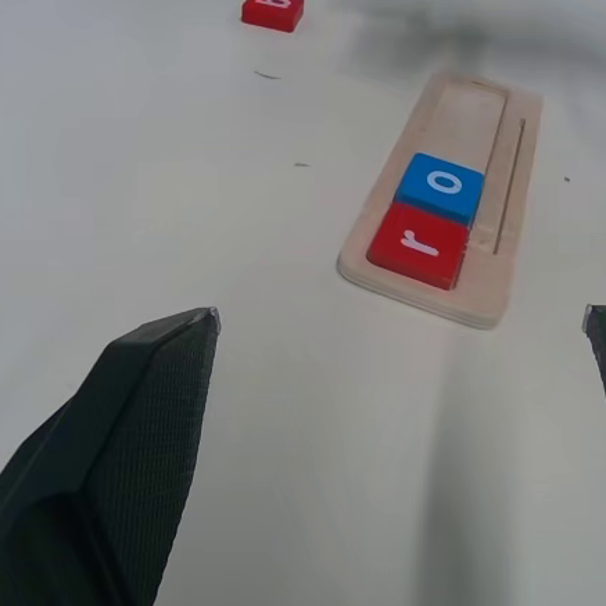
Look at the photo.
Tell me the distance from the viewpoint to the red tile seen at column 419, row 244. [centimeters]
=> 20.4 cm
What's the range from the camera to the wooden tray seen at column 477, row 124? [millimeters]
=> 279 mm
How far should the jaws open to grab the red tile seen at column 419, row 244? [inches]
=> 1.3 in
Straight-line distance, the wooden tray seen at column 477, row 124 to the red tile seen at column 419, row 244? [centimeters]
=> 10.7 cm
